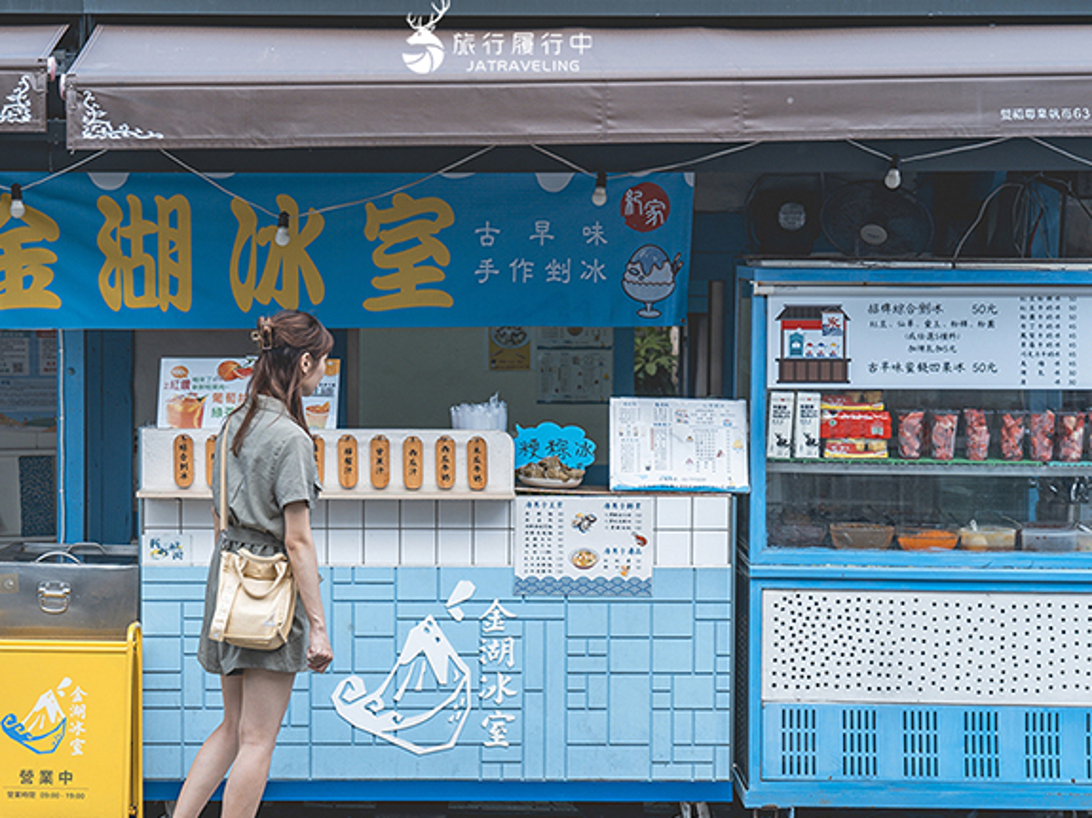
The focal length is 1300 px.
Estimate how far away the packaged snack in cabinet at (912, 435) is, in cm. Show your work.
Edges: (912, 411), (908, 458)
True span ≈ 20.2 cm
Apparent span = √((912 − 908)² + (458 − 411)²) = 47 px
Distance = focal length × true span ÷ apparent span = 1300 × 20.2 ÷ 47 = 558.7 cm
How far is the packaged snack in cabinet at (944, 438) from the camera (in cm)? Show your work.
Edges: (945, 412), (940, 459)
True span ≈ 20.3 cm
Apparent span = √((945 − 940)² + (459 − 412)²) = 47 px
Distance = focal length × true span ÷ apparent span = 1300 × 20.3 ÷ 47 = 561.5 cm
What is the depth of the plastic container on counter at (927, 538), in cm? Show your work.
Edges: (896, 539), (958, 539)
True span ≈ 26.3 cm
Apparent span = 958 − 896 = 62 px
Distance = focal length × true span ÷ apparent span = 1300 × 26.3 ÷ 62 = 551.5 cm
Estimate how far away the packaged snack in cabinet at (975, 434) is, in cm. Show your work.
Edges: (975, 408), (978, 461)
True span ≈ 22.5 cm
Apparent span = √((978 − 975)² + (461 − 408)²) = 53 px
Distance = focal length × true span ÷ apparent span = 1300 × 22.5 ÷ 53 = 551.9 cm
